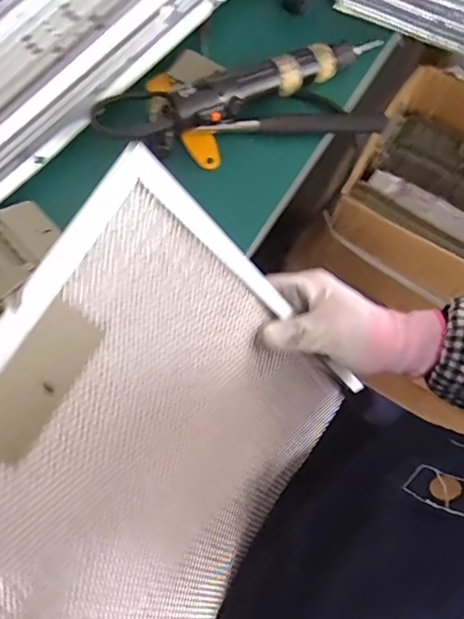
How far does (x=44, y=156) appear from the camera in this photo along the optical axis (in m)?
0.491

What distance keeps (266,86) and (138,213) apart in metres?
0.293

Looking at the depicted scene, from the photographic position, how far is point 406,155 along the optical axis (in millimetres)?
752

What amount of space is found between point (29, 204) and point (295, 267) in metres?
0.411

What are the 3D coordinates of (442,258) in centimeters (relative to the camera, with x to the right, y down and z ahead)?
(25.4, -6.2, 62.3)

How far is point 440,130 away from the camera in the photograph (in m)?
0.764

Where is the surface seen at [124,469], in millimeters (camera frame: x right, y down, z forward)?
(-76, 113, 351)

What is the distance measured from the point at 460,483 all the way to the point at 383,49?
1.583 feet

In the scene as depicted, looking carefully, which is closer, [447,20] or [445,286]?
[447,20]

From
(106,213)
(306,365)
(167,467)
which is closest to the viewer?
(106,213)

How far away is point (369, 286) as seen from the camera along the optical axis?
28.38 inches

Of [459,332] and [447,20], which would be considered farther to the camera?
[447,20]

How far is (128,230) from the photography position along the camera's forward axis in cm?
28.4

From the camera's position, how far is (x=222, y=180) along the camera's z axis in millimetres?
557

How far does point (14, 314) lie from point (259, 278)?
0.174 metres

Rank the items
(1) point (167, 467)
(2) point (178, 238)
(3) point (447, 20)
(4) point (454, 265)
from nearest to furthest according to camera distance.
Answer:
(2) point (178, 238) → (1) point (167, 467) → (3) point (447, 20) → (4) point (454, 265)

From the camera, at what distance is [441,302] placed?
65.2cm

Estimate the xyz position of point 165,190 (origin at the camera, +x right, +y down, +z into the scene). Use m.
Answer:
(-0.038, -0.068, 0.288)

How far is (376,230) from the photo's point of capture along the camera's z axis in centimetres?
64.7

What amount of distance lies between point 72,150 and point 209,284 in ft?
0.865

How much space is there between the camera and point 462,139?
2.491ft

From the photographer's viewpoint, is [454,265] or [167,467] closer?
[167,467]

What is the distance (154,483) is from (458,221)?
627mm
